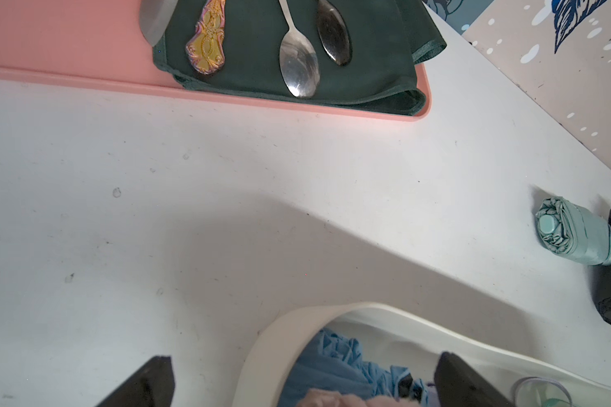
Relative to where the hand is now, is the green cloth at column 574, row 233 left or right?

Right.

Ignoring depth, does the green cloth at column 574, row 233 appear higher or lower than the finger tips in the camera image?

Higher.

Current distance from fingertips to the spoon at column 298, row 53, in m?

0.218 m.

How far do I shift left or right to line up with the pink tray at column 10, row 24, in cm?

Left: 16.5 cm.

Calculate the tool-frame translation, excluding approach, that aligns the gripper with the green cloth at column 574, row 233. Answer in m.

Right: 0.321 m, down: 0.083 m.

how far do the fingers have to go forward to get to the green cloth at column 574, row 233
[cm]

21.9 cm.

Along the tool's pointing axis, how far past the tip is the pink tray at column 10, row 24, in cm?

11.9 cm.

